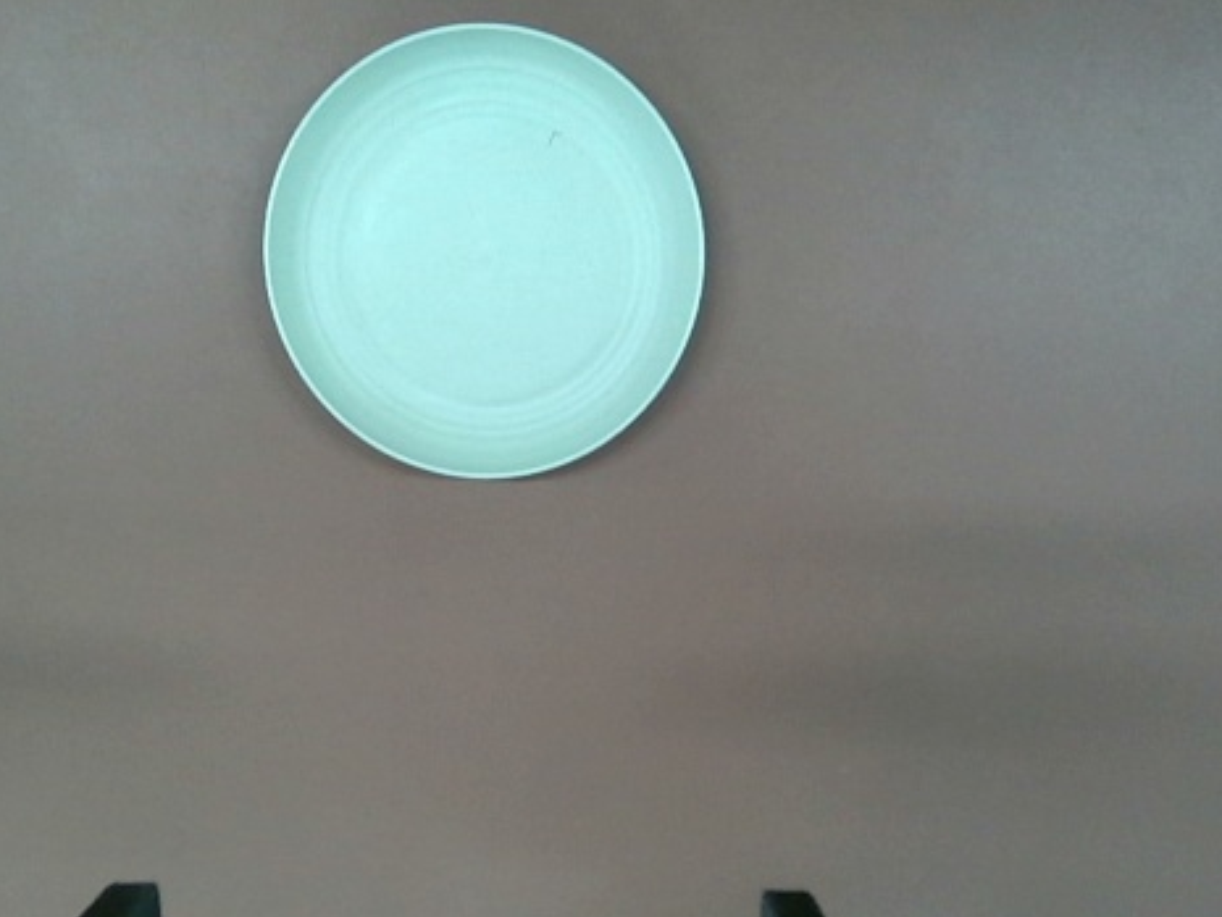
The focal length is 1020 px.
The camera is separated from the green plate by 541 millimetres.
The true width of the green plate is 230 millimetres.
